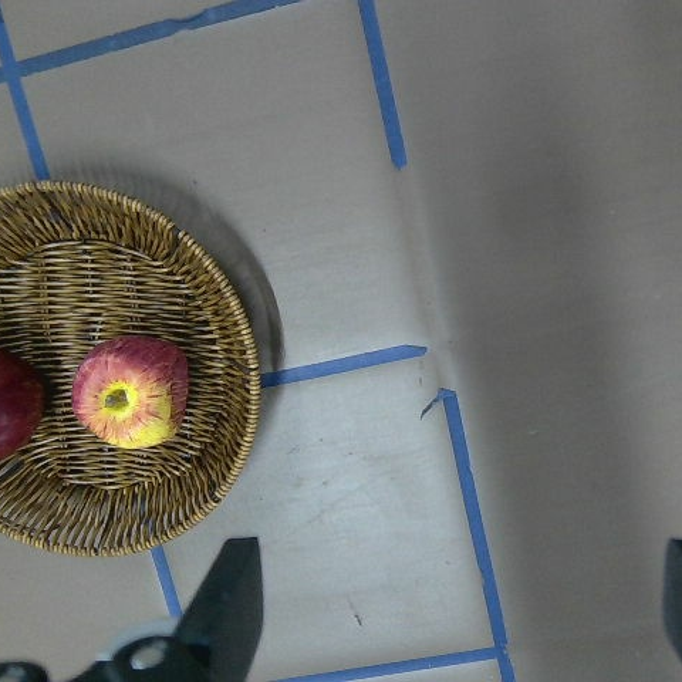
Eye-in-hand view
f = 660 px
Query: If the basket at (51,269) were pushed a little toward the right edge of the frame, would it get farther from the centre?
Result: No
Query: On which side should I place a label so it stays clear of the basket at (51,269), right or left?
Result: Right
